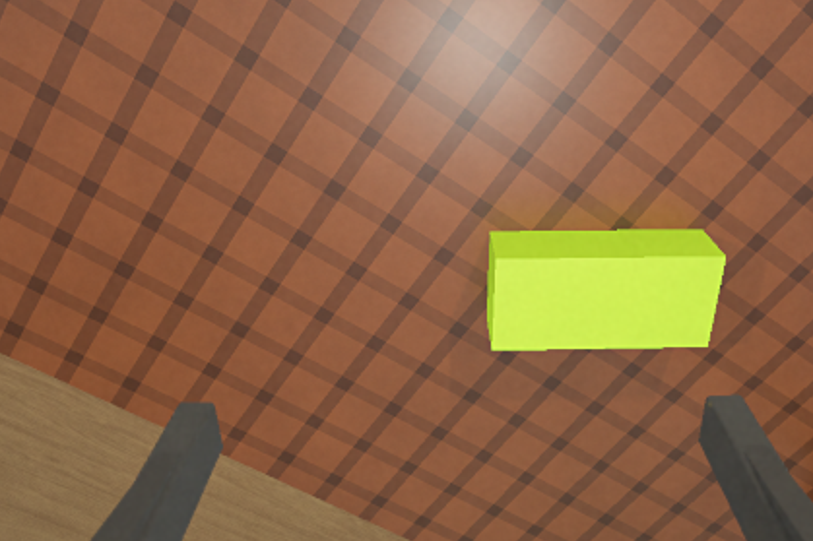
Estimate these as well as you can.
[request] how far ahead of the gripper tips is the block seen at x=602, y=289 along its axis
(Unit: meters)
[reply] 0.227m
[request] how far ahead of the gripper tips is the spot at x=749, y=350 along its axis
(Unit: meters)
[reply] 0.267m
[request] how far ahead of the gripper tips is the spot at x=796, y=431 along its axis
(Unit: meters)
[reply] 0.271m
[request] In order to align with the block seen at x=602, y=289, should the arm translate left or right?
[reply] right
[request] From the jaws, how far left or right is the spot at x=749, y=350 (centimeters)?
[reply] right by 19.3cm
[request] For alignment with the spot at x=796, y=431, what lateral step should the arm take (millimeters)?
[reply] right by 239mm
